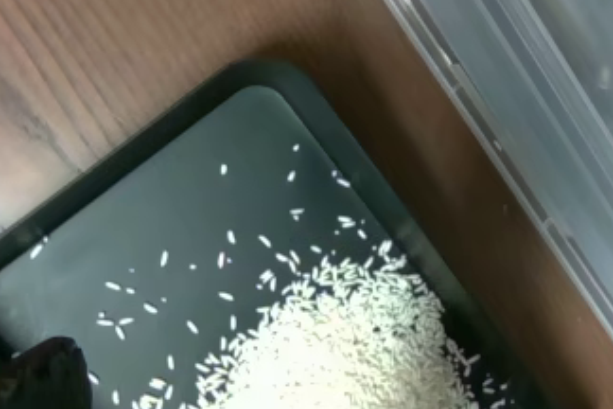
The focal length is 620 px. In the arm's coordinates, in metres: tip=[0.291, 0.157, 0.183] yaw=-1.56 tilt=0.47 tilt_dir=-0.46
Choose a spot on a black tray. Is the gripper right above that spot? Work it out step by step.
Black tray: at (256, 122)
Going straight down, the gripper lands at: (256, 209)
Gap right in the image ≈ -0.001 m
Gap up in the image ≈ 0.039 m
Image right, in the arm's axes = (cos(yaw), sin(yaw)) = (cos(-1.56), sin(-1.56)) = (0.011, -1.000)
Image up, in the arm's axes = (-sin(yaw), cos(yaw)) = (1.000, 0.011)
Move = gap right × image right + gap up × image up = -0.001 × (0.011, -1.000) + 0.039 × (1.000, 0.011) = (0.039, 0.001) m
New position = tip + move = (0.291, 0.157) + (0.039, 0.001) = (0.330, 0.158) m
Distance to move = √(0.039² + 0.001²) = 0.039 m
Lined up (within 0.02 m)? 0.039 ≥ 0.02, so no
